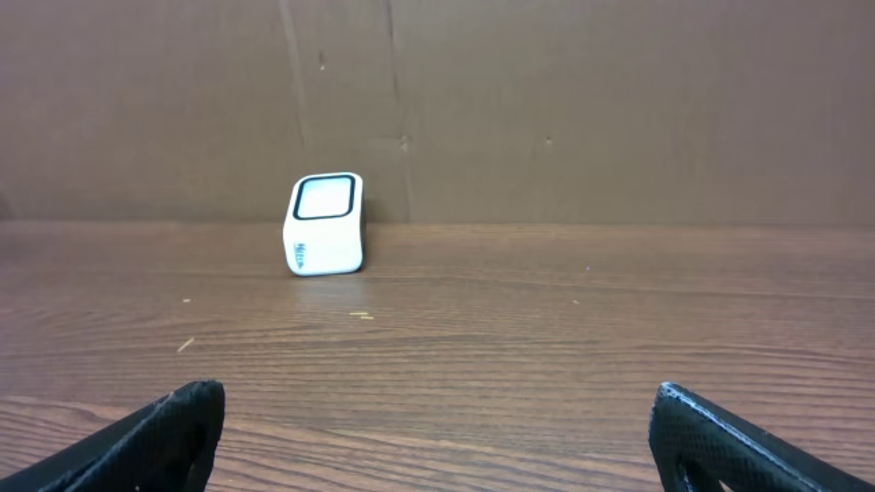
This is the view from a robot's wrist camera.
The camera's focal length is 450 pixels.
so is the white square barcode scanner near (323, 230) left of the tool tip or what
Yes
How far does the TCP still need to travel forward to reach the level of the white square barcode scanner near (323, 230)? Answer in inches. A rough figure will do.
The white square barcode scanner near (323, 230): 16 inches.
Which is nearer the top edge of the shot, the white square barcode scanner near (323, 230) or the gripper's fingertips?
The white square barcode scanner near (323, 230) is nearer the top of the shot than the gripper's fingertips.
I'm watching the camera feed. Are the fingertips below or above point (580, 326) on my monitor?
In the picture, the fingertips are below point (580, 326).
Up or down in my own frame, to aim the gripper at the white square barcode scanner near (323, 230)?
It's down in the gripper's frame.
